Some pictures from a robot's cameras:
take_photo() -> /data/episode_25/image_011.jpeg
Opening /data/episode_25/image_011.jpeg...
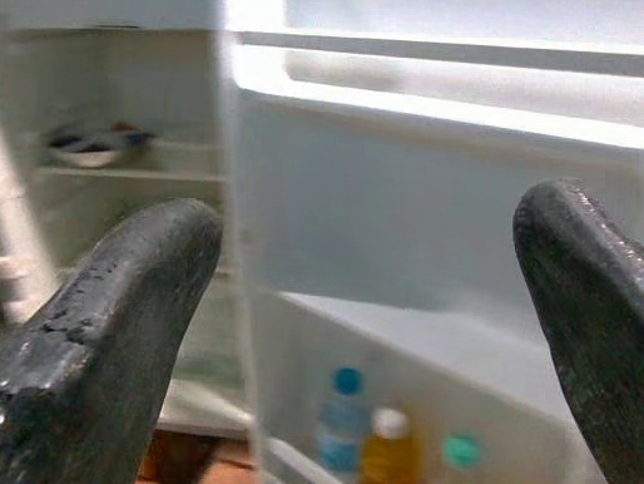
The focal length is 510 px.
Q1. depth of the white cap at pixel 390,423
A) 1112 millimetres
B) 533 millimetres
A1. B)

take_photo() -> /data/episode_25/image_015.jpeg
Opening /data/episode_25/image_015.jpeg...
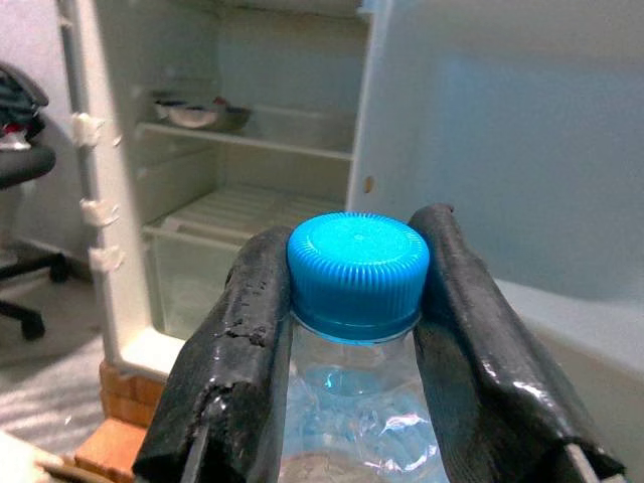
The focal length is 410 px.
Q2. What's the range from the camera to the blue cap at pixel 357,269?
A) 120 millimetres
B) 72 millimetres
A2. B)

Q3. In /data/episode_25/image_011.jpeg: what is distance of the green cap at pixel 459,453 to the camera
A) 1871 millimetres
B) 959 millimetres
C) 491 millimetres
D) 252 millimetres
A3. C)

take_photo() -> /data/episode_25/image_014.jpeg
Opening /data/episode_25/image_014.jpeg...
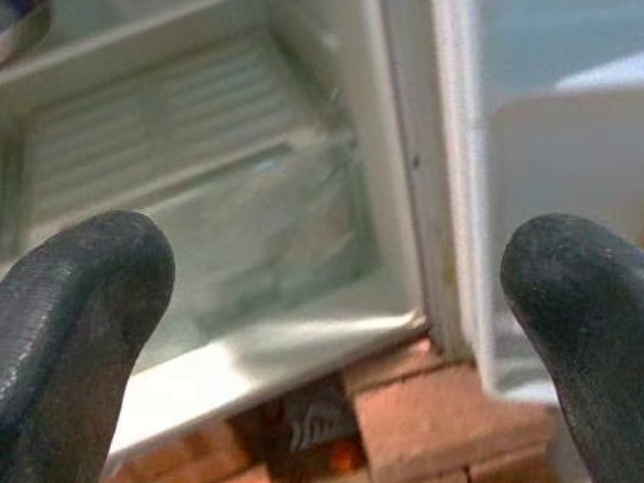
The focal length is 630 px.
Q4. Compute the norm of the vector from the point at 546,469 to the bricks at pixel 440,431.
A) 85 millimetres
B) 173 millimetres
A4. B)

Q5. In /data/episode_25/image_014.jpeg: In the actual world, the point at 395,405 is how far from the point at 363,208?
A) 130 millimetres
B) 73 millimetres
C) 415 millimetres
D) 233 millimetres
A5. D)

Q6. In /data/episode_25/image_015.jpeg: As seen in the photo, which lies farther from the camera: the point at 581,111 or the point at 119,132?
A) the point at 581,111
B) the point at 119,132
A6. B)

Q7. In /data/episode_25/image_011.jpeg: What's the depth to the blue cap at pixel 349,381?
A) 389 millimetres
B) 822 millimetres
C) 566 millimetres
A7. C)

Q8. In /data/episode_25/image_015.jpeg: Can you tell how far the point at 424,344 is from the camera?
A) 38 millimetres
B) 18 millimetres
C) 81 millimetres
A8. C)

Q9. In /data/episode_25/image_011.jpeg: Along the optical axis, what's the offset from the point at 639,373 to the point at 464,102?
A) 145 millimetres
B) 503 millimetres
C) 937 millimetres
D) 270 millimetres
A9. D)

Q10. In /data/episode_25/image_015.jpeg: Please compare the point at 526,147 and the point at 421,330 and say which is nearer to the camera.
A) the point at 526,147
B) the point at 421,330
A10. B)

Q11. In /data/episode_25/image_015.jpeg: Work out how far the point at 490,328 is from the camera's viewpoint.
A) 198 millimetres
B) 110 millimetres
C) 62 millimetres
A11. C)

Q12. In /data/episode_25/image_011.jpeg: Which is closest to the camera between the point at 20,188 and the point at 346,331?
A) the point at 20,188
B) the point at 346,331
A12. B)

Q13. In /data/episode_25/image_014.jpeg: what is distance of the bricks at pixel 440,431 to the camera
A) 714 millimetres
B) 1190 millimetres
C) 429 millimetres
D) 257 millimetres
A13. A)

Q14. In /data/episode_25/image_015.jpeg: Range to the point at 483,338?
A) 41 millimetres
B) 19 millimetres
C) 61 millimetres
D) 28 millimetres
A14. C)

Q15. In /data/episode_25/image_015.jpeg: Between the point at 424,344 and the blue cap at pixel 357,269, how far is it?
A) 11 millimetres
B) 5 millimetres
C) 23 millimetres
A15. C)

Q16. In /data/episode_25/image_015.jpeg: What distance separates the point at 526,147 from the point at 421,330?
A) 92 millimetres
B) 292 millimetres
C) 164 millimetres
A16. B)

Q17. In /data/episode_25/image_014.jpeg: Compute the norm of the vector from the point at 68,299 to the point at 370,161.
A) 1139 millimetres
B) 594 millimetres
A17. B)

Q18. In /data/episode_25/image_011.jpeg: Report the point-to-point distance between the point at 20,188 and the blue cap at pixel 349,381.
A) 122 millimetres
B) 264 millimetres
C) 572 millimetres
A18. C)

